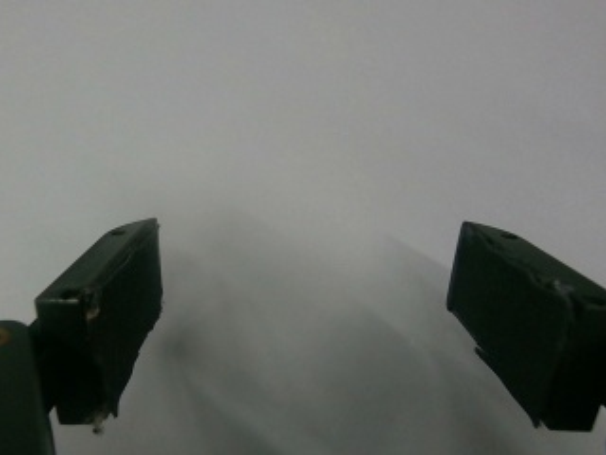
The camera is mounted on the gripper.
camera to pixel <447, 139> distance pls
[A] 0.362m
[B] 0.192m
B
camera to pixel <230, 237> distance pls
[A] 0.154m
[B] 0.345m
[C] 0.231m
A
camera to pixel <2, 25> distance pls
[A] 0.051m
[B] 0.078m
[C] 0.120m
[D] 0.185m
D
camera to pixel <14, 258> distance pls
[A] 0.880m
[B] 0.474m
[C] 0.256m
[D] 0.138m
D
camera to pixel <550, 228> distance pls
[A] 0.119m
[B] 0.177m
B
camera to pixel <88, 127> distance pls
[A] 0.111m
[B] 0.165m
B
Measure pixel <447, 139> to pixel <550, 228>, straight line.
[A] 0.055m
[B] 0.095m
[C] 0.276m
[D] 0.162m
A
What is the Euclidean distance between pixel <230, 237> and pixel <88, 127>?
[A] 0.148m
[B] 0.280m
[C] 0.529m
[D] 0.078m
D
